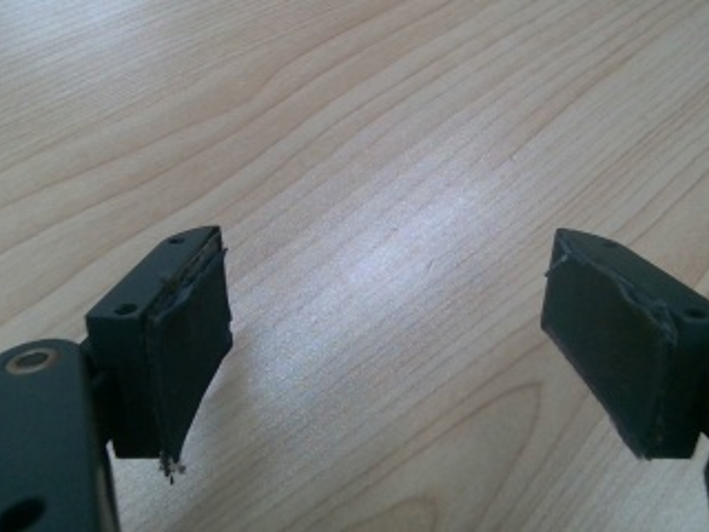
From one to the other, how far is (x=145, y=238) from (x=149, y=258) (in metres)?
0.053

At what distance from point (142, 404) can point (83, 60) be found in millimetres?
137

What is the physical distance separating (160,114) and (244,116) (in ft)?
0.086

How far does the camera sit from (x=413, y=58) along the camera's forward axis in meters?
0.173

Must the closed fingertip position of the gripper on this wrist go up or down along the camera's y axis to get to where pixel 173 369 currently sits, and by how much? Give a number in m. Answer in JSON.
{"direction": "down", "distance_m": 0.021}

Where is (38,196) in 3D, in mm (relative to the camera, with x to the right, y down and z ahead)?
(-90, -20, 136)

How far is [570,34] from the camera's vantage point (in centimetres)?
18.6

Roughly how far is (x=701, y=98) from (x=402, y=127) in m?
0.117

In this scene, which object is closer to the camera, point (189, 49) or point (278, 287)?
point (278, 287)

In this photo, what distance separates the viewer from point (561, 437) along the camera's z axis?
121 mm

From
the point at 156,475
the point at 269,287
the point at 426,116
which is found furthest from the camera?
the point at 426,116

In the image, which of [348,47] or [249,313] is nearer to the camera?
[249,313]

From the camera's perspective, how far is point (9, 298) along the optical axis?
123 millimetres

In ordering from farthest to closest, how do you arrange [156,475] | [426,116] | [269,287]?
[426,116] > [269,287] > [156,475]

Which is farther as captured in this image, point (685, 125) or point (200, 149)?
point (685, 125)

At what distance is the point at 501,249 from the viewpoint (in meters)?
0.143

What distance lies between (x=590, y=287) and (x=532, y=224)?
0.060m

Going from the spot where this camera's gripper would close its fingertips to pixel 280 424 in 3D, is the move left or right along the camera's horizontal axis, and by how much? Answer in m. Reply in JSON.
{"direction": "left", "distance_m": 0.023}

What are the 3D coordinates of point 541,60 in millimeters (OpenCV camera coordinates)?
(70, -77, 178)

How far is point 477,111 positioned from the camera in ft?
0.540

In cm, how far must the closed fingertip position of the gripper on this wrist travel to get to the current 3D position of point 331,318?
3.1

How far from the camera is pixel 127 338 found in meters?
0.070

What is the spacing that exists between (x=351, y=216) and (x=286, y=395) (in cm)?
5.5

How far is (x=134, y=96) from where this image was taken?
15.4 centimetres

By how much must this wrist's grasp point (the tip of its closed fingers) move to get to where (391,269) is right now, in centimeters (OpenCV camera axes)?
(0.5, 0.6, 2.9)

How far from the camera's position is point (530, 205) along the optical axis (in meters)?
0.150

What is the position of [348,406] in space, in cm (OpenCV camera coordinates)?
(-0.1, 3.5, 12.0)
